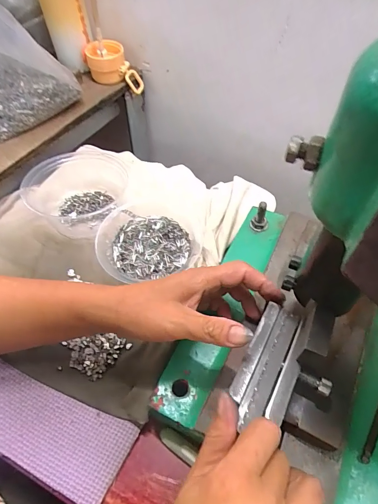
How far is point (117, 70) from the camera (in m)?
0.608
